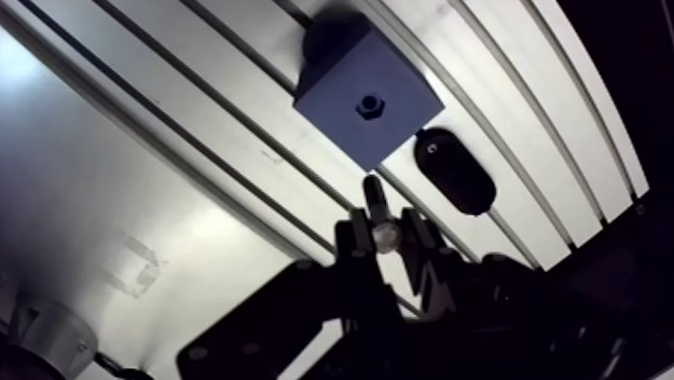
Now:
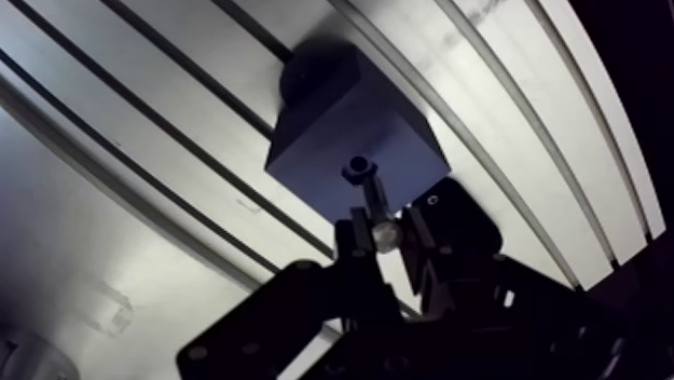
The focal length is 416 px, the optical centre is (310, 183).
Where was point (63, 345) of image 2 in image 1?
[83, 312]
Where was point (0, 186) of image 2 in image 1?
[40, 146]
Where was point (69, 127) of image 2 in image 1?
[112, 88]
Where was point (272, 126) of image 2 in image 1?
[295, 83]
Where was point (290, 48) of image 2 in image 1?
[310, 16]
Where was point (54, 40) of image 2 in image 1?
[104, 10]
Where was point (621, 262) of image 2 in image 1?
[609, 220]
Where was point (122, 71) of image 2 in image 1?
[165, 36]
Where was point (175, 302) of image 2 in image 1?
[199, 255]
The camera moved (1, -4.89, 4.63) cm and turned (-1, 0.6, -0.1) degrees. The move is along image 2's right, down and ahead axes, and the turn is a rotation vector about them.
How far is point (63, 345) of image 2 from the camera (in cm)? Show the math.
Match in image 1: (83, 312)
Lens distortion: too large to triangulate
Estimated depth ≈ 45.7 cm
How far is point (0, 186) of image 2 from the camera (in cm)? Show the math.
Match in image 1: (40, 146)
Lens distortion: too large to triangulate
Estimated depth ≈ 31.5 cm
